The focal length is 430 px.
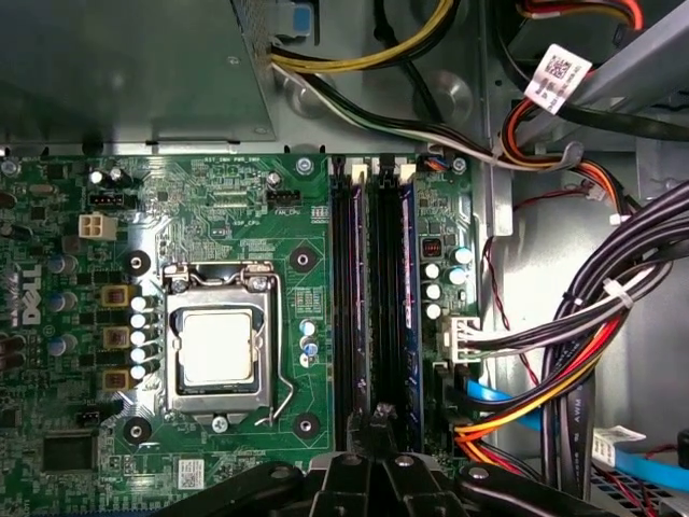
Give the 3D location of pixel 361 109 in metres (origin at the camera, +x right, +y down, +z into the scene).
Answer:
(0.008, -0.071, 0.195)

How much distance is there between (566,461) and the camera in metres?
0.146

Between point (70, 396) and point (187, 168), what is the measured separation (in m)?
0.115

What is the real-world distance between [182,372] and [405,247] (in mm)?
112

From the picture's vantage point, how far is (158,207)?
0.195 metres

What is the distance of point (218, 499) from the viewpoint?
0.088 metres

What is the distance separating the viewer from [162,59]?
13.0cm

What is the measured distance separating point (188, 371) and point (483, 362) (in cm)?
13.7

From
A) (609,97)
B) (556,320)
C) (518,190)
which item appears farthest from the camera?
(518,190)

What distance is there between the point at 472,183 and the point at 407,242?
0.056 m

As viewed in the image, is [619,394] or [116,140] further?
[619,394]

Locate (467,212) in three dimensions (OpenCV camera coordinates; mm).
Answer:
(59, -24, 202)

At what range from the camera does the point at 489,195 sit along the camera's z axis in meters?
0.210

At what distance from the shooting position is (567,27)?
0.603ft

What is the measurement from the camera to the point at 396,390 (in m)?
0.190

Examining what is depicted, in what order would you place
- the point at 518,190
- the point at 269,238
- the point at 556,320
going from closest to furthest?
the point at 556,320 → the point at 269,238 → the point at 518,190

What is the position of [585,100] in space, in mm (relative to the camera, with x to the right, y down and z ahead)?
(77, -52, 134)

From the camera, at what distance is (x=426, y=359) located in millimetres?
193

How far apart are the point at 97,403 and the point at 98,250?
69 millimetres

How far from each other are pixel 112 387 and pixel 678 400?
28.1 centimetres

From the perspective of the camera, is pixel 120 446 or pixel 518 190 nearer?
pixel 120 446

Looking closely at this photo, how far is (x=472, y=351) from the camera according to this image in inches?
6.86
